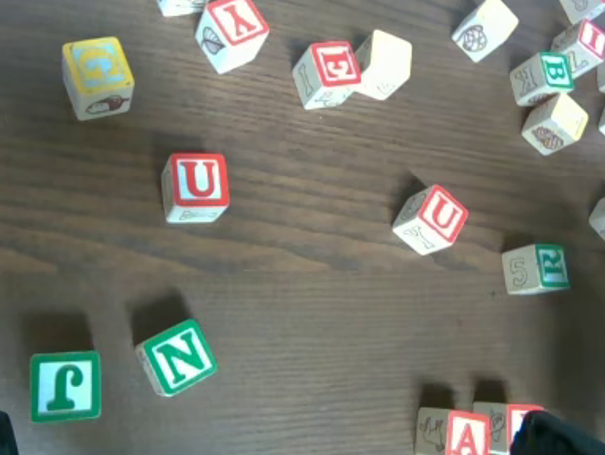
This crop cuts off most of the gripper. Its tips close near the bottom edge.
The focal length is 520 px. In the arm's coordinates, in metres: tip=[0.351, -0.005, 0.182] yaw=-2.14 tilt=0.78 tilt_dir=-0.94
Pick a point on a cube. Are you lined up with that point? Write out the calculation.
Cube: pixel (178, 355)
Where the gripper would land if lowered straight down: (131, 412)
Offset right in the image: about 0.017 m
Offset up in the image: about 0.027 m
Image right, in the arm's axes = (cos(yaw), sin(yaw)) = (cos(-2.14), sin(-2.14)) = (-0.539, -0.842)
Image up, in the arm's axes = (-sin(yaw), cos(yaw)) = (0.842, -0.539)
Move = offset right * image right + offset up * image up = 0.017 * (-0.539, -0.842) + 0.027 * (0.842, -0.539) = (0.014, -0.029) m
Goal = tip + move = (0.351, -0.005) + (0.014, -0.029) = (0.365, -0.034) m
Length of the move = sqrt(0.014^2 + (-0.029)^2) = 0.032 m
Lined up (within 0.02 m)? 0.032 >= 0.02, so no
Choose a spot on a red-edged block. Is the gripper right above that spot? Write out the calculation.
Red-edged block: pixel (469, 425)
Where the gripper would land if lowered straight down: (131, 412)
Offset right in the image: about 0.191 m
Offset up in the image: about -0.007 m
Image right, in the arm's axes = (cos(yaw), sin(yaw)) = (cos(-2.14), sin(-2.14)) = (-0.539, -0.842)
Image up, in the arm's axes = (-sin(yaw), cos(yaw)) = (0.842, -0.539)
Move = offset right * image right + offset up * image up = 0.191 * (-0.539, -0.842) + (-0.007) * (0.842, -0.539) = (-0.109, -0.157) m
Goal = tip + move = (0.351, -0.005) + (-0.109, -0.157) = (0.242, -0.162) m
Length of the move = sqrt((-0.109)^2 + (-0.157)^2) = 0.191 m
Lined up (within 0.02 m)? 0.191 >= 0.02, so no
